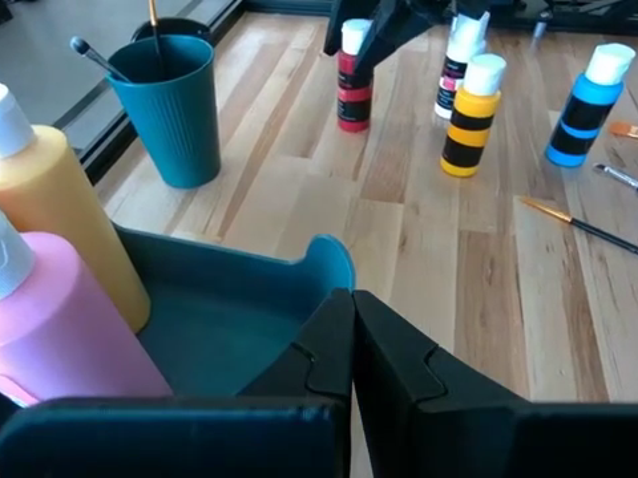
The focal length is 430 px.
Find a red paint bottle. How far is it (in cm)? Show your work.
Pixel: (355, 84)
Edge pixels: (339, 75), (372, 75)
Span in the image = 372 - 339 = 33 px
True span ~ 3.0 cm
Depth = focal length * true span / span in the image = 430 * 3.0 / 33 = 39.1 cm
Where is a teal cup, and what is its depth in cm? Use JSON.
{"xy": [169, 93], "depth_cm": 30.4}
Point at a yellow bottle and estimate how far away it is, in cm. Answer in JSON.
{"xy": [15, 167], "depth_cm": 18.0}
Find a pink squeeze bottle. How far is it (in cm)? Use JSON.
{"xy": [24, 323], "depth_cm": 13.4}
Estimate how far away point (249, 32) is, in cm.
59.9
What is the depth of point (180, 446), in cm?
3.5
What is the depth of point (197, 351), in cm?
27.3
